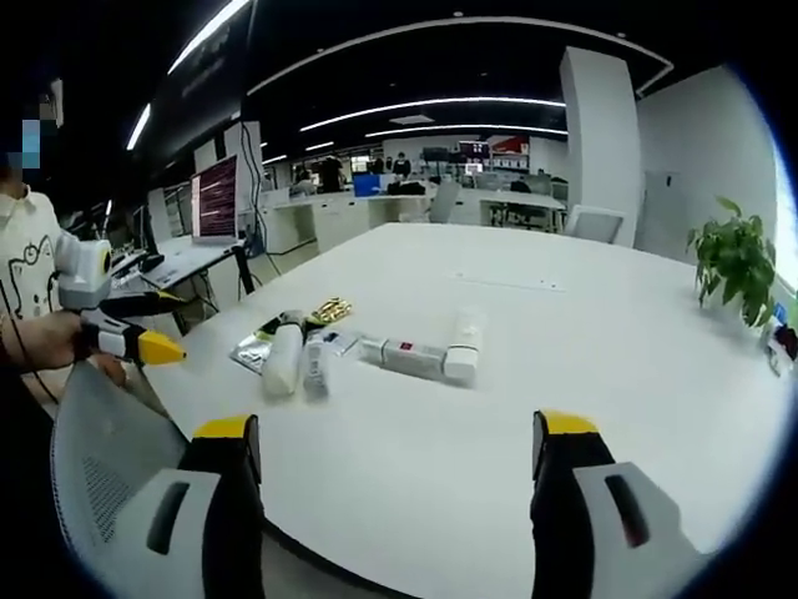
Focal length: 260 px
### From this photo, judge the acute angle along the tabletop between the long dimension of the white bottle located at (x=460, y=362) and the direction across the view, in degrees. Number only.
73

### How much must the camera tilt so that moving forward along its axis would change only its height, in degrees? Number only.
63

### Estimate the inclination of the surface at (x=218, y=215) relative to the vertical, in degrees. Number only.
12

